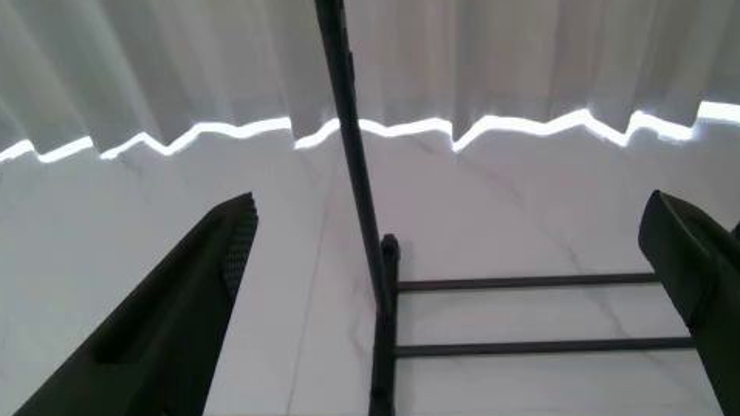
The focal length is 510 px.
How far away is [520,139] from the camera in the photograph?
1.265 metres

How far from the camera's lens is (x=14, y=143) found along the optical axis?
1435 millimetres

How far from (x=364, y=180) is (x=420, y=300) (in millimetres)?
373

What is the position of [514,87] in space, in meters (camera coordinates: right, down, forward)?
(0.370, -0.306, 1.244)

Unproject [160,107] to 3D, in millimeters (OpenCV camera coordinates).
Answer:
(-542, -262, 1351)

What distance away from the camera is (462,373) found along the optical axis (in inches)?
32.01

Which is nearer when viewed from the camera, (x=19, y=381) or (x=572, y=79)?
(x=19, y=381)

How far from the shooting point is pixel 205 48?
126.0 centimetres

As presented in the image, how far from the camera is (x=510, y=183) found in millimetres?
1150

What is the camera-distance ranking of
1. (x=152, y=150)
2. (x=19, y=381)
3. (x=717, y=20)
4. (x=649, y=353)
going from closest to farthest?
(x=649, y=353)
(x=19, y=381)
(x=717, y=20)
(x=152, y=150)

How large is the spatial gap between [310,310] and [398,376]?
8.80 inches

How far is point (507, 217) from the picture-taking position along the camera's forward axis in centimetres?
106.6

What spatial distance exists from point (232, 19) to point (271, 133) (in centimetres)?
30.5

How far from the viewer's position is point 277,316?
3.120 feet

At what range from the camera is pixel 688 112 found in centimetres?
119.7

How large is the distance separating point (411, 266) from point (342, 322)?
18.0cm

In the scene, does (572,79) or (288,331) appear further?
(572,79)

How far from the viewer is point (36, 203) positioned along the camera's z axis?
50.46 inches

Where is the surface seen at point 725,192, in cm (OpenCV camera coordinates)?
(79.2, -3.5, 104.5)

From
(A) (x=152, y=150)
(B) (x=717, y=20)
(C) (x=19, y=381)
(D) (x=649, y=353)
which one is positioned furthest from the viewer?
(A) (x=152, y=150)

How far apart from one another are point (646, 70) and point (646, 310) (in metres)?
0.621

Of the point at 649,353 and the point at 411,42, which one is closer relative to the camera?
the point at 649,353

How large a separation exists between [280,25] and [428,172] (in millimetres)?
485
